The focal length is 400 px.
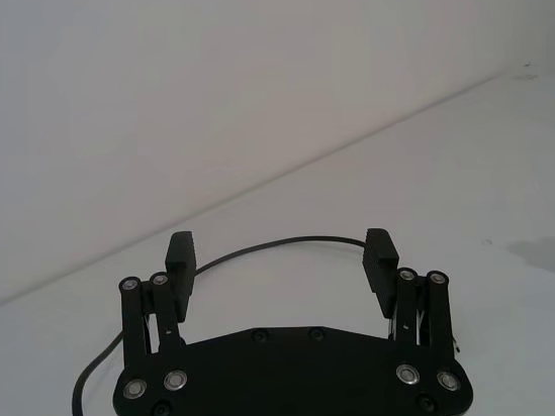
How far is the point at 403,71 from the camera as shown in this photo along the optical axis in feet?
2.113

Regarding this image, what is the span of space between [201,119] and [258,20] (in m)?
0.144

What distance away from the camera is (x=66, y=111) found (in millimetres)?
409

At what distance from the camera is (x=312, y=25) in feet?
1.757

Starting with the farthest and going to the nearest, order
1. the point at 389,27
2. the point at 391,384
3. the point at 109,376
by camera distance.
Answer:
1. the point at 389,27
2. the point at 109,376
3. the point at 391,384

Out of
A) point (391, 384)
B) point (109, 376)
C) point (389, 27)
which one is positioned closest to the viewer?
point (391, 384)

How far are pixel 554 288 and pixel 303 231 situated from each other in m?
0.257

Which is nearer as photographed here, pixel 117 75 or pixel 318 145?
pixel 117 75

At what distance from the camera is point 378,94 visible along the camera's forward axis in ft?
2.084

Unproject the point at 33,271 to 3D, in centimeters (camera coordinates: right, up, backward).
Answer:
(-29.0, -7.5, -46.7)

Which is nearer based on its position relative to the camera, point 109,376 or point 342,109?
point 109,376

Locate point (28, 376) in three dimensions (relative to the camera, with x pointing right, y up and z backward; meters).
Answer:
(-0.253, -0.171, -0.400)

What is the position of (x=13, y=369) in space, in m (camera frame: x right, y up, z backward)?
(-0.275, -0.168, -0.409)

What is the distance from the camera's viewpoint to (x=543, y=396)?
0.282m

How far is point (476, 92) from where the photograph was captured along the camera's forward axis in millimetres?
754

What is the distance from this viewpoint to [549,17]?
78.8 cm

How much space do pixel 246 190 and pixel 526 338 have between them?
0.374 m

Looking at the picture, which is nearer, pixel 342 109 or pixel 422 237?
pixel 422 237

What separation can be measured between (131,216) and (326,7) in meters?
0.381

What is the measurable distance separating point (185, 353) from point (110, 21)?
409mm

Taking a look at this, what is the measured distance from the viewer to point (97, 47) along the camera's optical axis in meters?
0.408

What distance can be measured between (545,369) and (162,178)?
0.426 meters

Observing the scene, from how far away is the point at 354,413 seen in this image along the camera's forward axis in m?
0.098
